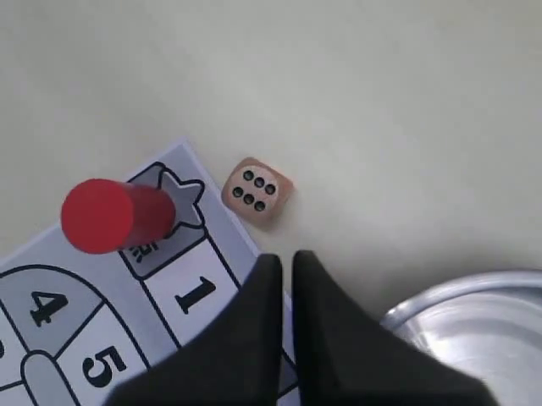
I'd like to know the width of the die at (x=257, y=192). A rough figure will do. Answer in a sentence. The estimated width of the die at (x=257, y=192) is 0.03 m.
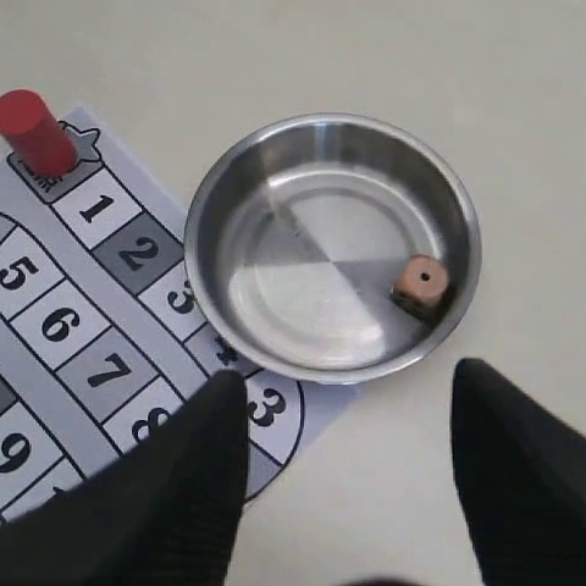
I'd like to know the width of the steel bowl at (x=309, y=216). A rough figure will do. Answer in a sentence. The estimated width of the steel bowl at (x=309, y=216) is 0.18 m.
